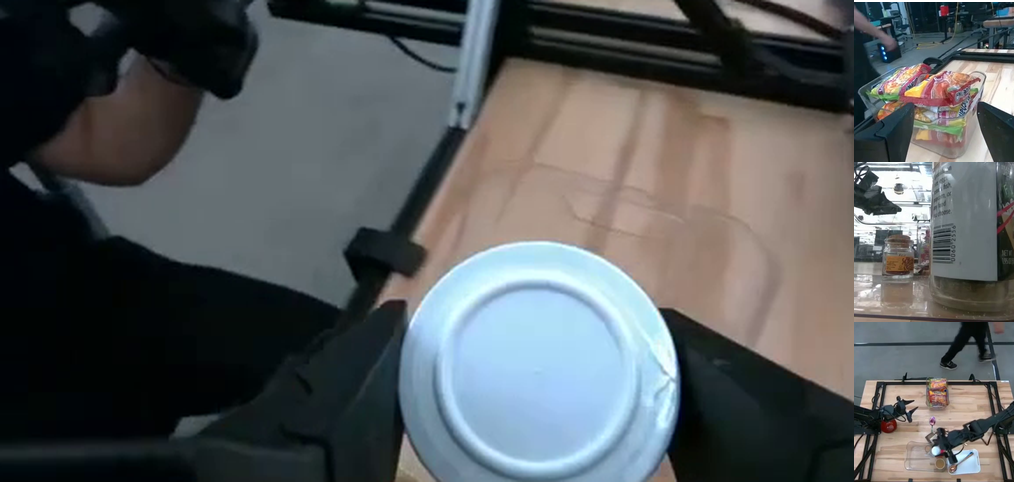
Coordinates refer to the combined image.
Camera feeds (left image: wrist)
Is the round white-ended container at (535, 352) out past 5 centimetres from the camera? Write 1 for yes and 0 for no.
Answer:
1
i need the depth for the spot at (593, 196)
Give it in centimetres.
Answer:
44.4 centimetres
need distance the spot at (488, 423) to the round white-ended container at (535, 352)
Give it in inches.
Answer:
0.5 inches
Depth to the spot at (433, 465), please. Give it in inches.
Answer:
3.4 inches
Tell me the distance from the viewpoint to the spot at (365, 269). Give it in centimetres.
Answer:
43.7 centimetres
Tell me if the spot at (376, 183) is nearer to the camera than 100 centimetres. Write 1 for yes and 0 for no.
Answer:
0
